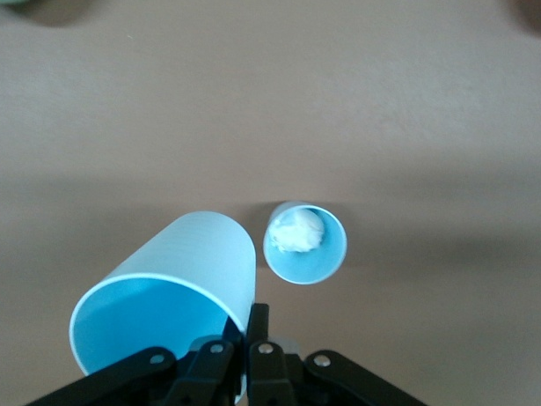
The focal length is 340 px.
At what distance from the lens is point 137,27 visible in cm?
34.8

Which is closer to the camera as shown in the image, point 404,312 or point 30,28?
point 30,28

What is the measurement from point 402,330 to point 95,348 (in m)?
0.390

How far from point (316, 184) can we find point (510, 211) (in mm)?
244

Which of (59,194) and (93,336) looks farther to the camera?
(59,194)

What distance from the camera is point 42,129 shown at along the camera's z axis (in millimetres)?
361

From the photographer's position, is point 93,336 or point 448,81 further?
point 448,81

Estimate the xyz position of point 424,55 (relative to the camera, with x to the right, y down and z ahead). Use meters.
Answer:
(0.168, -0.161, 0.371)

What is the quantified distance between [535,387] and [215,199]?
1.653ft

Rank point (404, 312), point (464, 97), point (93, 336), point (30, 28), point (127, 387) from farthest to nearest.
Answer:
point (404, 312), point (464, 97), point (30, 28), point (93, 336), point (127, 387)

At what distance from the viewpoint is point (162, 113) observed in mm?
366

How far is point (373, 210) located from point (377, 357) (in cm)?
19.7

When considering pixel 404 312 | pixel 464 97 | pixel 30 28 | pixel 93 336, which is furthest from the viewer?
pixel 404 312

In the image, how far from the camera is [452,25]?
14.44 inches

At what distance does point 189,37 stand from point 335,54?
0.507 feet

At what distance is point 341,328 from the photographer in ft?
1.401

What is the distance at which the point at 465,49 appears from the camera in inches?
14.66

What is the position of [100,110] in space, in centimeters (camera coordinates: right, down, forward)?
(-18.1, -9.8, 36.1)

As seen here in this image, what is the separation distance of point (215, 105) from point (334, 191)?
6.43 inches

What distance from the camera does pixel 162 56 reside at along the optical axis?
0.355m

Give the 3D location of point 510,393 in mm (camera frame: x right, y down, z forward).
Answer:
(330, 261, 462)

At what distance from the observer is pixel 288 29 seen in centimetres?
35.8

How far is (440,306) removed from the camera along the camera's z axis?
43.0 cm
